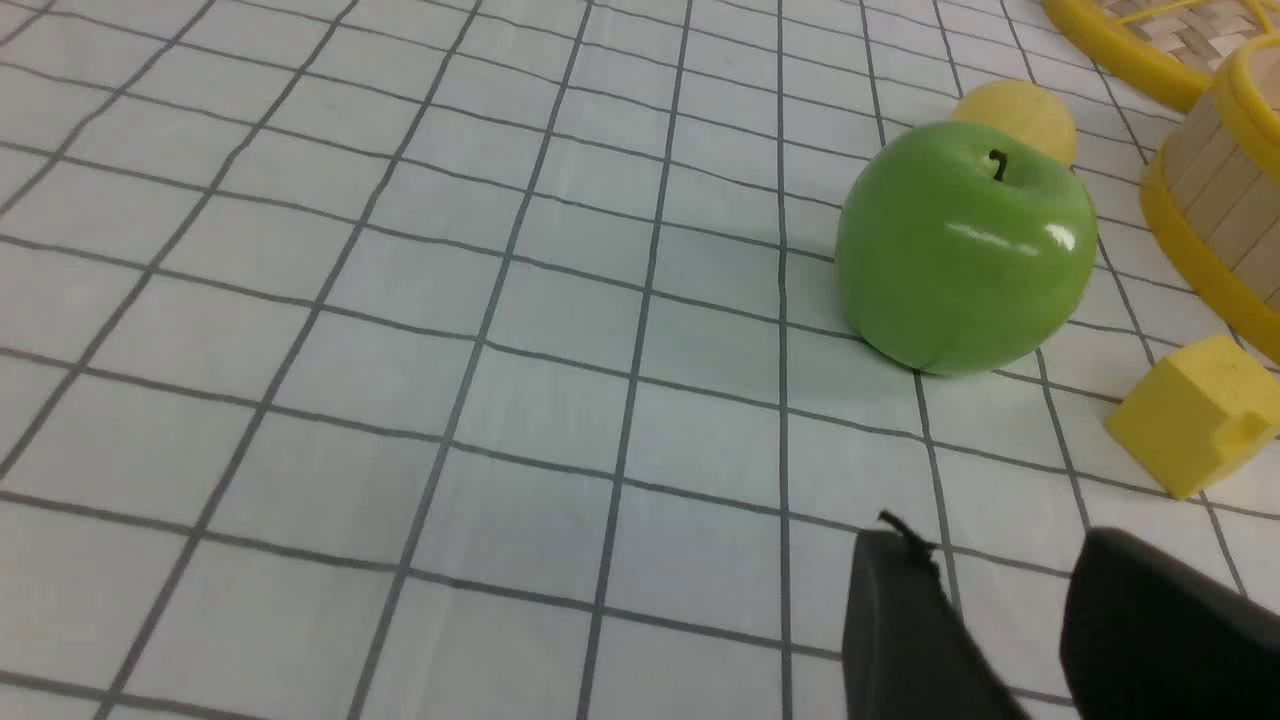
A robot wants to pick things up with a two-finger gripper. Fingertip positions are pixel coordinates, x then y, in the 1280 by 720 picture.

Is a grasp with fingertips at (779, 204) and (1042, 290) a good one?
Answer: No

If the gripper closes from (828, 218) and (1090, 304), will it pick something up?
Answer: Yes

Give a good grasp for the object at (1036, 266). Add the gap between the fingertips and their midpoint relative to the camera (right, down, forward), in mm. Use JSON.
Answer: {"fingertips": [[833, 190], [1089, 310]], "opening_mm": 90, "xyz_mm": [102, -40, 296]}

